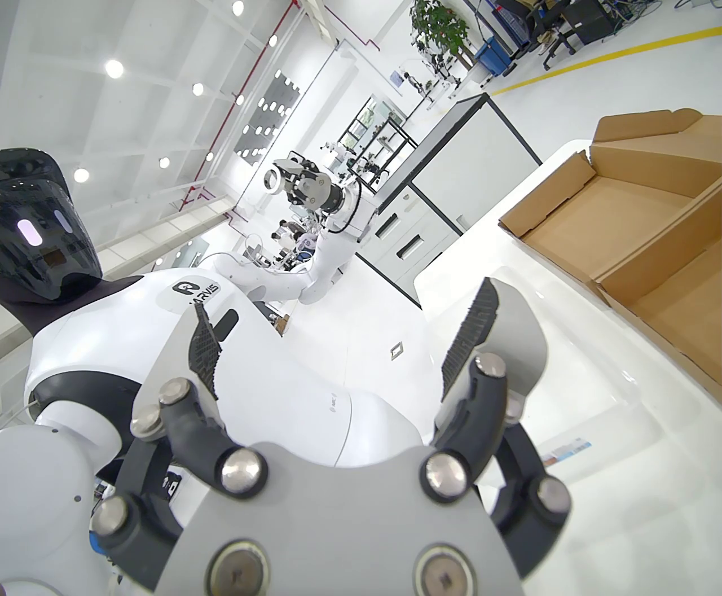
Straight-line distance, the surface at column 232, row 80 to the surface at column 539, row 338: 22.9 feet.
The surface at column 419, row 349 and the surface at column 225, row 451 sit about 6.0 feet from each other.
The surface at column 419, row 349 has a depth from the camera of 5.9 feet.
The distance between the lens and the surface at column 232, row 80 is 17.0 feet.
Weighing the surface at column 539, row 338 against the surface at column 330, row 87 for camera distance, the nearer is the surface at column 539, row 338.
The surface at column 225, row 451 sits 0.2 feet from the camera.
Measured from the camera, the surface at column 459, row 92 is 14.6 feet away.
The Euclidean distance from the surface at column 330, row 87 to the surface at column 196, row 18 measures 8.0 feet.
